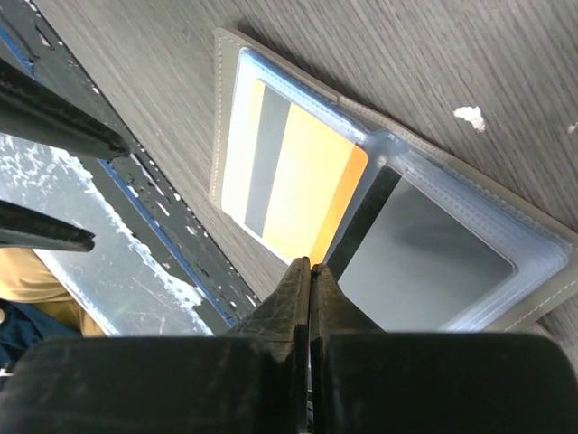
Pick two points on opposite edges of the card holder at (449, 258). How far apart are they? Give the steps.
Physical size ≈ 15.9 cm
Opposite edges: (217, 114), (537, 317)
Size in pixels = √((537 - 217)² + (317 - 114)²) = 379 px
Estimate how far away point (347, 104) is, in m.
0.137
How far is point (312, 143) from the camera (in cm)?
14.7
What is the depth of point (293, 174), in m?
0.162
